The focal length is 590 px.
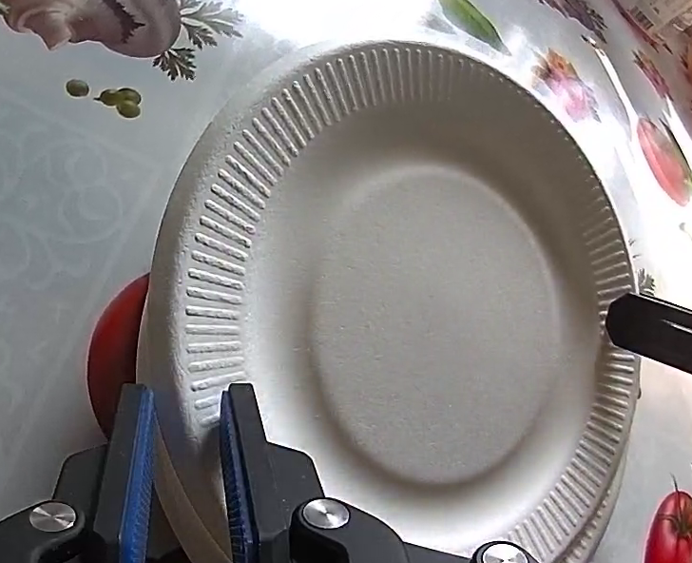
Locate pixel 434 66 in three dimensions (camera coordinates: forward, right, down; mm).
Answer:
(171, 30, -64)

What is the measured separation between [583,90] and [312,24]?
195mm

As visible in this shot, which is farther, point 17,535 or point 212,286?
point 212,286

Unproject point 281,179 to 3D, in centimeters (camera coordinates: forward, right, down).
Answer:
(14.8, -1.6, -2.6)

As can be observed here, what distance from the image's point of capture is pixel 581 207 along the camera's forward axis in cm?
19.8

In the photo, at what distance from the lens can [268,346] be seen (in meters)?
0.140

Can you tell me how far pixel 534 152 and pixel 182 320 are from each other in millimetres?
133

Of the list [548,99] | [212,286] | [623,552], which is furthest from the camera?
[548,99]

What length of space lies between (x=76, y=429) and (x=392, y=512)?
86 mm

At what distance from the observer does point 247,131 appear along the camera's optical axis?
13.8cm

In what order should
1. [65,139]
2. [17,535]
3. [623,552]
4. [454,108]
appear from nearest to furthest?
[17,535]
[65,139]
[454,108]
[623,552]

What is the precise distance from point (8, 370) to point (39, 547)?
0.256 feet

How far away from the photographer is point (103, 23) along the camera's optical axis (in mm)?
180

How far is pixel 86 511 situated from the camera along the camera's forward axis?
76 mm

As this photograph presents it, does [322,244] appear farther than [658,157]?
No

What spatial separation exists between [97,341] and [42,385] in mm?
19

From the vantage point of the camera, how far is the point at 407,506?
0.501 ft

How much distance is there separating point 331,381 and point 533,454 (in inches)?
3.00

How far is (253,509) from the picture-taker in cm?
8.3

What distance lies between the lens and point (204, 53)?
0.197 metres

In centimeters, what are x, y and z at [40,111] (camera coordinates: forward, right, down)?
(15.6, -9.2, -5.3)

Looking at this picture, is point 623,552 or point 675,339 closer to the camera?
point 675,339

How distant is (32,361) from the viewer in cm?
13.2
